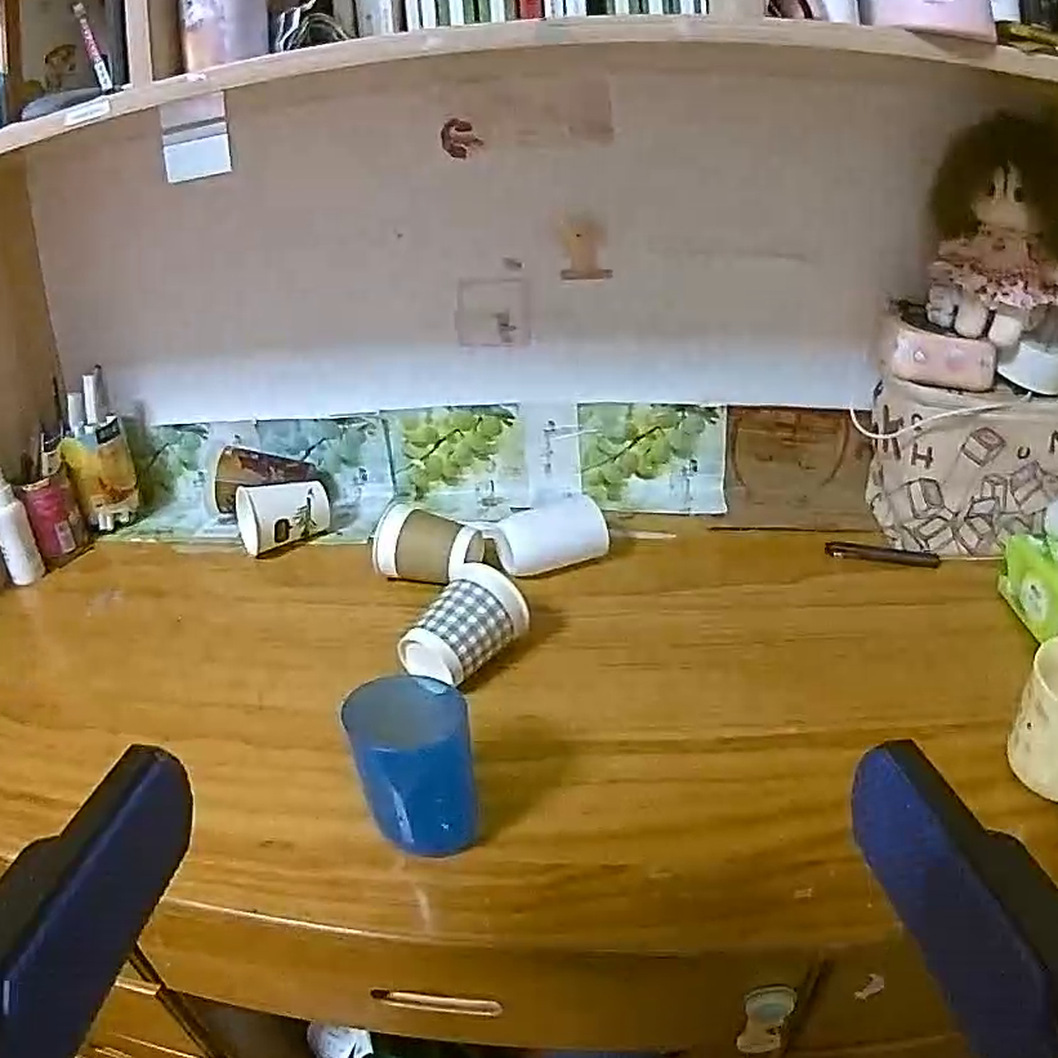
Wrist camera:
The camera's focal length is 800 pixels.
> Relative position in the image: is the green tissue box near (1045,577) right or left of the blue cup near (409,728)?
right
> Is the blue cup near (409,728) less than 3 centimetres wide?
no
